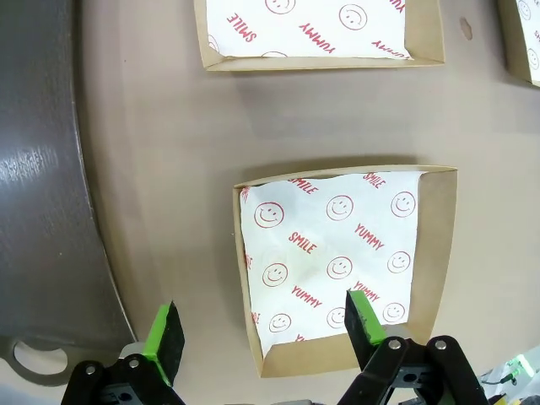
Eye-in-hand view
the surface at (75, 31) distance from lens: 0.146 m
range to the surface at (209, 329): 0.216 m
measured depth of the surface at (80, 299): 0.203 m
